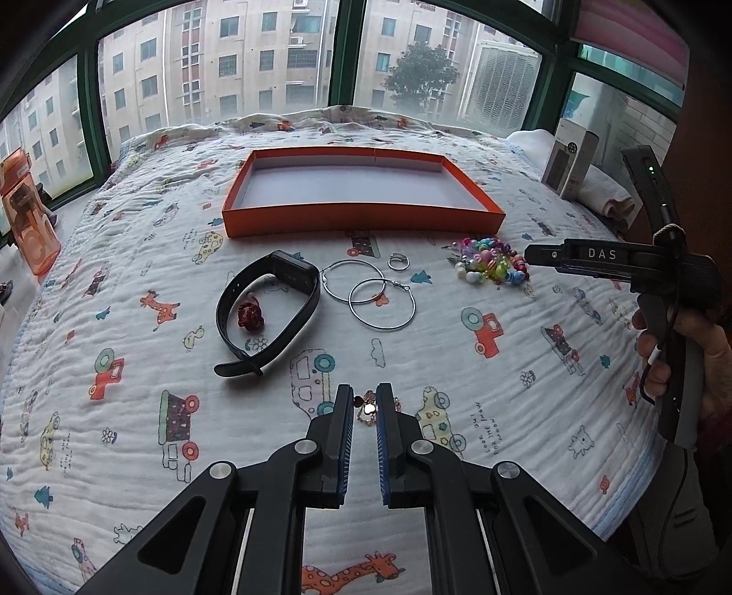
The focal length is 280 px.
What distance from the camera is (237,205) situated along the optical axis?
0.882 feet

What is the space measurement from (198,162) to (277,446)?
0.471 meters

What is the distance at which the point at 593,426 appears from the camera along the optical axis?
149mm

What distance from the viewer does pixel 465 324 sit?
204 millimetres

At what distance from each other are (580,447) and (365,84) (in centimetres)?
74.3

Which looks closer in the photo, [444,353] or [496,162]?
[444,353]

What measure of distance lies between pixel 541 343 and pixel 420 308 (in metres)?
0.108

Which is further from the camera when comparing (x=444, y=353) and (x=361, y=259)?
(x=361, y=259)

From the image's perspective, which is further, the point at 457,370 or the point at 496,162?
the point at 496,162

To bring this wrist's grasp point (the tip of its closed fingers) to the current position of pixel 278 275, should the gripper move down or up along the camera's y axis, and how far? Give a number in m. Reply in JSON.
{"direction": "up", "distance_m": 0.067}

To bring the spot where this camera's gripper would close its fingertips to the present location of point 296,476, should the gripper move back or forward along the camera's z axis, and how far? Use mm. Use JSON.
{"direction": "back", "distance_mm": 68}

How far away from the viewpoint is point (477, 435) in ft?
0.484

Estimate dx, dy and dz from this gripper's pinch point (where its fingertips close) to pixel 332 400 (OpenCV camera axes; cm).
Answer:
(-1.9, 1.2, 2.6)

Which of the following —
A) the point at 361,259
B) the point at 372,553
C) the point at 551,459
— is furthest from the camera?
the point at 361,259

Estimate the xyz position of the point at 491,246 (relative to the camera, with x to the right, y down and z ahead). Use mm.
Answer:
(123, -70, 251)

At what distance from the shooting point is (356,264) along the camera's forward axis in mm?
234

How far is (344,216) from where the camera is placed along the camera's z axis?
0.826 ft

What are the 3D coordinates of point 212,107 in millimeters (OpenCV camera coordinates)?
(-344, -471, 424)

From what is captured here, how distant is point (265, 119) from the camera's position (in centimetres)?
46.2

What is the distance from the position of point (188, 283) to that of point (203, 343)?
6.9 centimetres

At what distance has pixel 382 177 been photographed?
361 mm

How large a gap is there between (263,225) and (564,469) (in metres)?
0.312

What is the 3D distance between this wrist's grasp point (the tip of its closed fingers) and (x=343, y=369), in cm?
4.2

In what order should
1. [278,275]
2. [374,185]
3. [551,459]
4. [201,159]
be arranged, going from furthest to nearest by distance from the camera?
1. [201,159]
2. [374,185]
3. [278,275]
4. [551,459]

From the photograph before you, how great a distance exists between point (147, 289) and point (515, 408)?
12.05 inches

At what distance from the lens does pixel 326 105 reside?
0.511m

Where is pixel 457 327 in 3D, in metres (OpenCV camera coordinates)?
(0.068, 0.006, 0.202)
